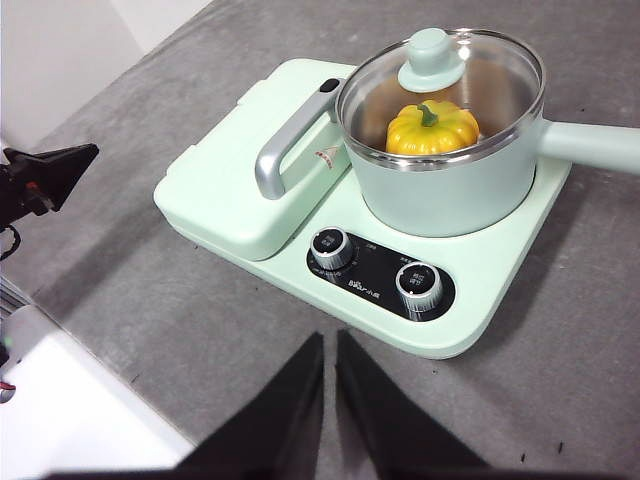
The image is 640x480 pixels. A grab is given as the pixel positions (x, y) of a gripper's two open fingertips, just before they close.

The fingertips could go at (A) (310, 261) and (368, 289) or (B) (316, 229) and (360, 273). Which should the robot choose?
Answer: B

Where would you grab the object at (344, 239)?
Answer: [[307, 230], [362, 278]]

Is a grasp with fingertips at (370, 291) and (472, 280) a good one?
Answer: Yes

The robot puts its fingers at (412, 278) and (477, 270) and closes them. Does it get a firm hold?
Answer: No

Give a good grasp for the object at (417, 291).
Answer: [[386, 297], [455, 282]]

